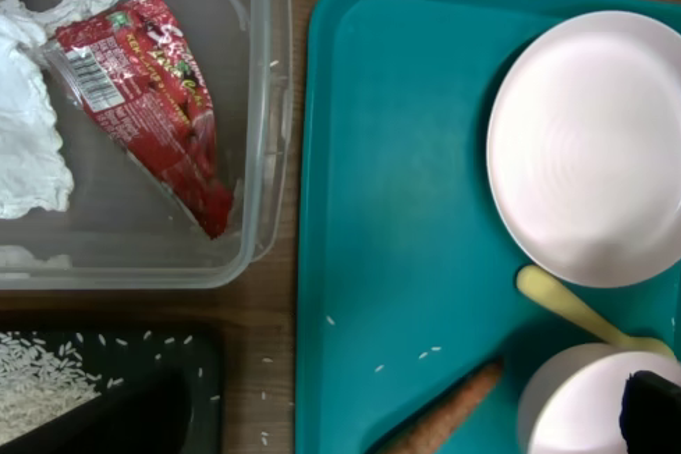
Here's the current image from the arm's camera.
(1) If the yellow spoon at x=538, y=283 and the red wrapper at x=142, y=89 got mixed up and traded places, where would the yellow spoon at x=538, y=283 sit relative to the red wrapper at x=142, y=89 afterward, right or left?
Solution: left
(2) Suppose the picture is mirrored top-to-bottom. Is the red wrapper at x=142, y=89 then to the left or right of the yellow spoon at x=538, y=283?
Solution: left
(3) After turning the picture upside down, would the yellow spoon at x=538, y=283 end up nearer the top edge than the red wrapper at x=142, y=89?
Solution: yes
(4) Does the plate at x=609, y=137 fall inside the left half of the frame?
Solution: no
